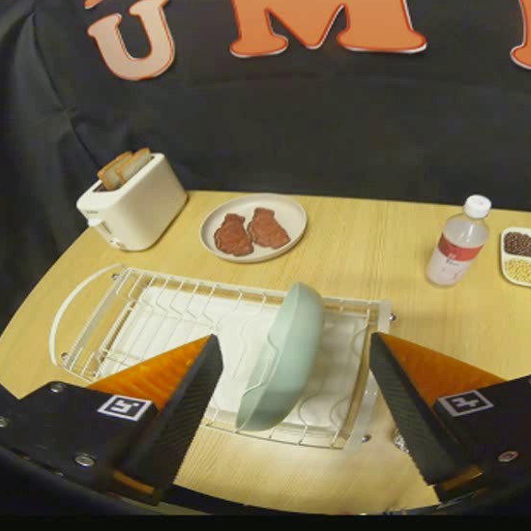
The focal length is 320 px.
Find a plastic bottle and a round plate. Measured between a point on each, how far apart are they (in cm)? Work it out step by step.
Plastic bottle: at (463, 237), depth ≈ 33.3 cm
Round plate: at (287, 211), depth ≈ 58.4 cm
Gap in the image plane ≈ 21.2 cm
Depth gap = 58.4 - 33.3 = 25.1 cm
Total distance = √(gap in the image plane² + depth gap²) = √(21.2² + 25.1²) = 32.9 cm
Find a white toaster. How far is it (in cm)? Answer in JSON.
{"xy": [132, 211], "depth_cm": 52.8}
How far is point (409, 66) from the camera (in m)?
0.389
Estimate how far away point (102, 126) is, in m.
0.701
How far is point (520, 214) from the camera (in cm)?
48.5
